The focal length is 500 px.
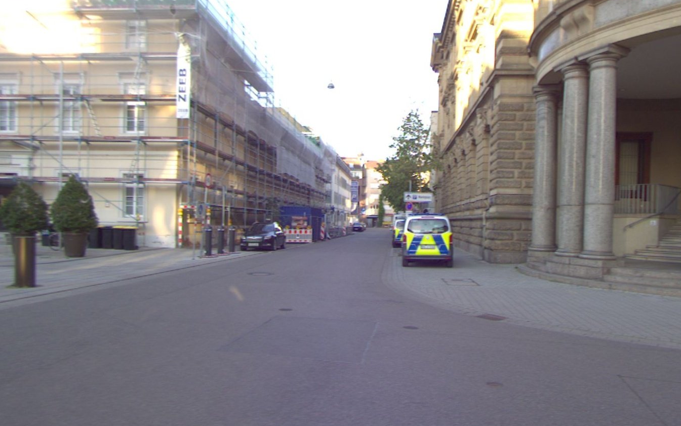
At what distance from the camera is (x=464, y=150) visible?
29.8 meters

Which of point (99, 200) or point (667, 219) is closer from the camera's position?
point (667, 219)

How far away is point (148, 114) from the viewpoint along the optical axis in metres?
26.1

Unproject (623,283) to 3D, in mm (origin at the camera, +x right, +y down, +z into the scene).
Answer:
(6780, 1625, 11751)

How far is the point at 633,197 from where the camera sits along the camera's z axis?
1964 centimetres

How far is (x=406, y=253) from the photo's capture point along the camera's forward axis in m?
18.0

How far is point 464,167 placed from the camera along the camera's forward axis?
2925cm

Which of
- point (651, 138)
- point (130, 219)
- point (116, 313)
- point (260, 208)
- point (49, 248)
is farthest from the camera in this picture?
point (260, 208)

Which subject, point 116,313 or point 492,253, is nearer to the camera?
point 116,313

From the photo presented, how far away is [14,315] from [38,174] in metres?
21.8

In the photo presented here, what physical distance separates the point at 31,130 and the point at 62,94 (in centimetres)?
287

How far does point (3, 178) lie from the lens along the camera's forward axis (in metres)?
27.1

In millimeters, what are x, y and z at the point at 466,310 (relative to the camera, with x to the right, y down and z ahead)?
(2367, 1755, 9241)

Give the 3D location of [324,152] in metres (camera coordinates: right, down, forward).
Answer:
(-2.24, -8.47, 72.78)

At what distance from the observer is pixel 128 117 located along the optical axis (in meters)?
26.4

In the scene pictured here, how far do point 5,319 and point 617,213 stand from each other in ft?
58.0

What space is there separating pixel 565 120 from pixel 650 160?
8.20m

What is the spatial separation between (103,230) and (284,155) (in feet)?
80.8

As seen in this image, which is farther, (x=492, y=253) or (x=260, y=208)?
(x=260, y=208)

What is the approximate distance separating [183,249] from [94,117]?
31.4ft

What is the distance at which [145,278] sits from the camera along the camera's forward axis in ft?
39.0

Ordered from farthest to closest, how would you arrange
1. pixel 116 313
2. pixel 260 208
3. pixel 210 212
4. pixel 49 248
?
pixel 260 208
pixel 210 212
pixel 49 248
pixel 116 313

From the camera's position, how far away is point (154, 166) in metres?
26.0
